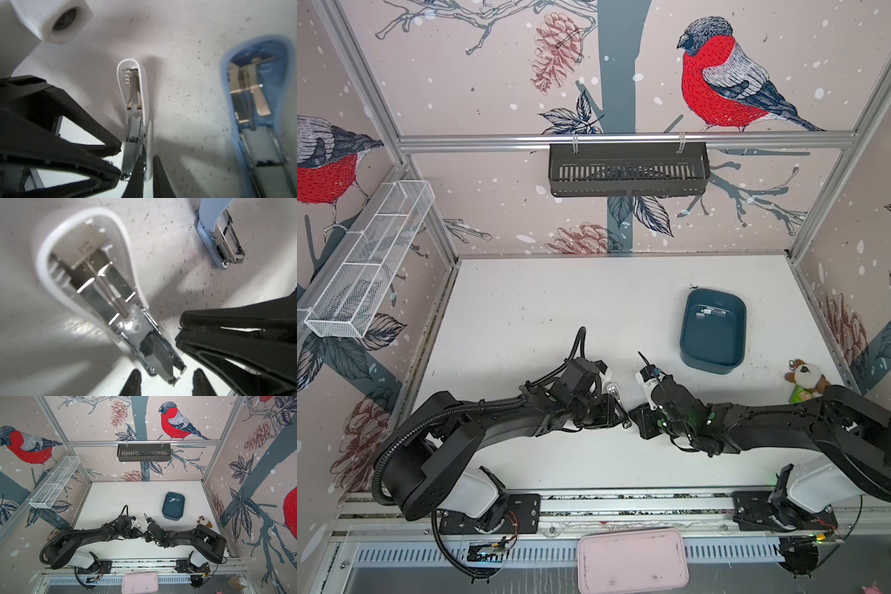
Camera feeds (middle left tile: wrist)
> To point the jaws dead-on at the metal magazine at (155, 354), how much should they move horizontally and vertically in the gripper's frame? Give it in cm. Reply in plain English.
Correction is 0.5cm to the left and 0.8cm up.
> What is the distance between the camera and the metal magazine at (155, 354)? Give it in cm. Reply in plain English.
About 9.8cm from the camera.
